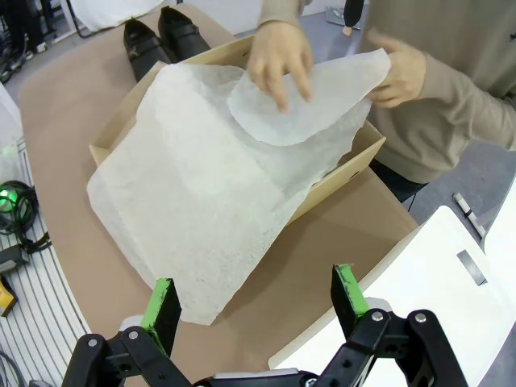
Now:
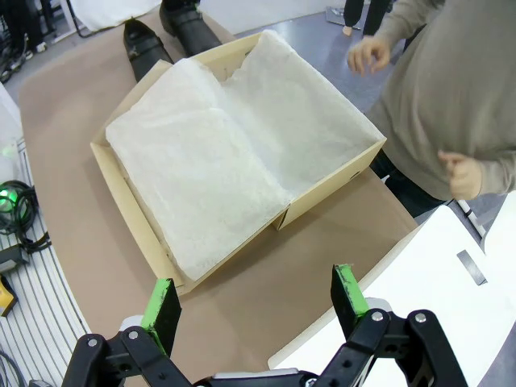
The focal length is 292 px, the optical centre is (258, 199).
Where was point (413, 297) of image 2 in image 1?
[412, 297]
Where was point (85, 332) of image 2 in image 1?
[85, 332]
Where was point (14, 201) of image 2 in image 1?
[14, 201]
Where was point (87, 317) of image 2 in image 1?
[86, 317]
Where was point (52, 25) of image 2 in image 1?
[53, 25]
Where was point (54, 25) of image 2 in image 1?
[54, 25]
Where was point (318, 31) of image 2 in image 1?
[318, 31]
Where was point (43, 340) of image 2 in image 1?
[43, 340]
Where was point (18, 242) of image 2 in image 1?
[18, 242]
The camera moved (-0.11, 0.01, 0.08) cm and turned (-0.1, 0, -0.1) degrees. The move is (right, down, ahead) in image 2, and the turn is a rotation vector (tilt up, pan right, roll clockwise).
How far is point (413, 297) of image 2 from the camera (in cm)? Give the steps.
Match in image 1: (412, 297)
Lens distortion: too large to triangulate
Depth ≈ 33.8 cm
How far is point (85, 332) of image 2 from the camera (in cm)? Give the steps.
Match in image 1: (85, 332)
Lens distortion: too large to triangulate
Depth ≈ 50.0 cm
